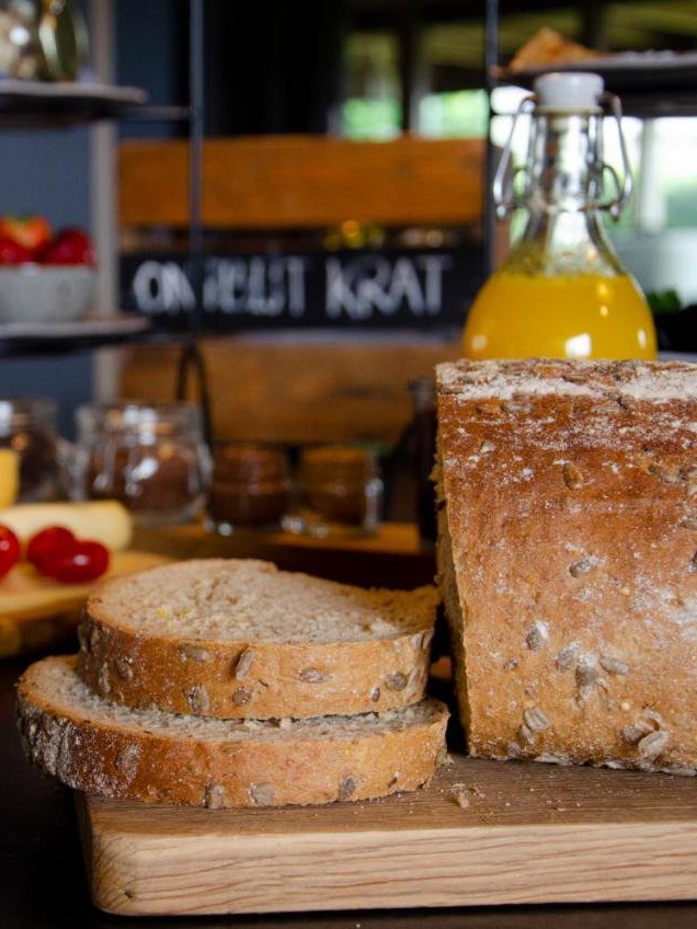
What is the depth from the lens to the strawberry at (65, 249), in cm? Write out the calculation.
Edge pixels: (38, 255), (93, 255)
Physical size across the view: about 3.6 cm
Size in pixels = 93 - 38 = 55 px
Focal length: about 1810 px
Distance = focal length * physical size / size in pixels = 1810 * 3.6 / 55 = 118.5 cm
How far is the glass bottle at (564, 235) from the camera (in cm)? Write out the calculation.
Edge pixels: (562, 71), (562, 359)
Physical size across the view: about 12.4 cm
Size in pixels = 359 - 71 = 288 px
Distance = focal length * physical size / size in pixels = 1810 * 12.4 / 288 = 77.9 cm
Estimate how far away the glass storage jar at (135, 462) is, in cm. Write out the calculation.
Edge pixels: (78, 460), (211, 460)
Physical size across the view: about 7.8 cm
Size in pixels = 211 - 78 = 133 px
Distance = focal length * physical size / size in pixels = 1810 * 7.8 / 133 = 106.2 cm
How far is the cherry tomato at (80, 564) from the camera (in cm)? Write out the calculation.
Edge pixels: (46, 559), (110, 565)
Physical size across the view: about 3.2 cm
Size in pixels = sqrt((110 - 46)^2 + (565 - 559)^2) = 64 px
Distance = focal length * physical size / size in pixels = 1810 * 3.2 / 64 = 90.5 cm
